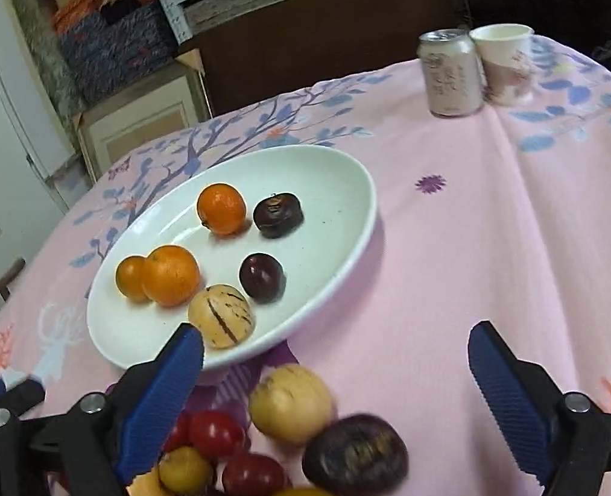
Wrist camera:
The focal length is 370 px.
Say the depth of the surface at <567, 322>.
15.9 centimetres
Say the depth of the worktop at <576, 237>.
19.2 centimetres
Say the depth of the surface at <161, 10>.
107.7 centimetres
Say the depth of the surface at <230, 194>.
30.4 centimetres
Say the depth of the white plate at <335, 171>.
31.4 centimetres
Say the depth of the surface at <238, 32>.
102.6 centimetres
